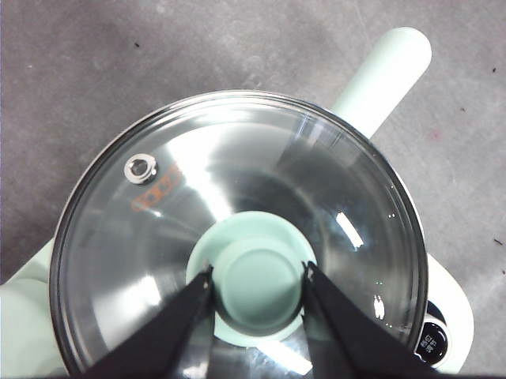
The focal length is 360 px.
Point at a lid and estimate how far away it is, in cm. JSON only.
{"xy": [225, 174], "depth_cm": 15.4}
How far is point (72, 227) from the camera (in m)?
0.145
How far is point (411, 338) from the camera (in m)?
0.154
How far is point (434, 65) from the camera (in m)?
0.331
